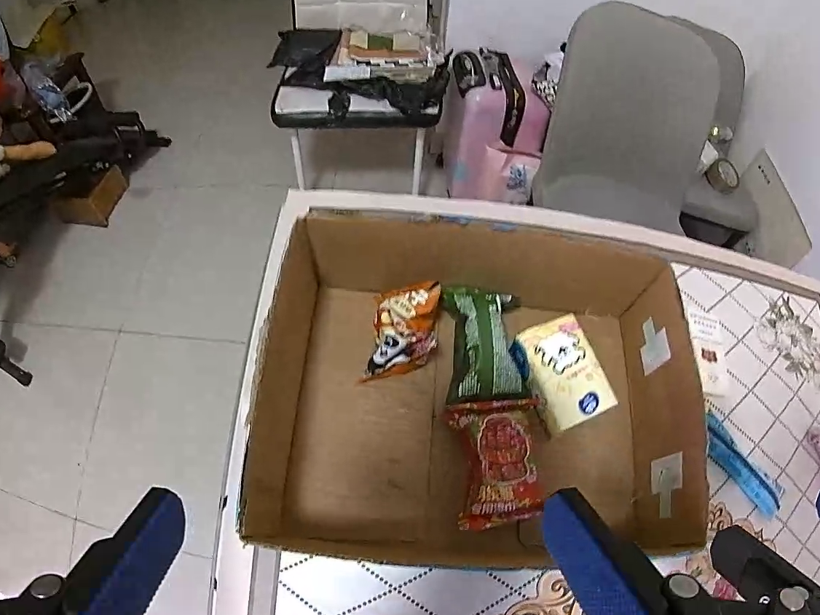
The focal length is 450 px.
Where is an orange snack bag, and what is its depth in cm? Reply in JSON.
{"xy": [408, 314], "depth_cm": 36.6}
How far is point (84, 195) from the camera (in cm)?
132.1
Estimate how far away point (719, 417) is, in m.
0.381
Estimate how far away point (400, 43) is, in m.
1.027
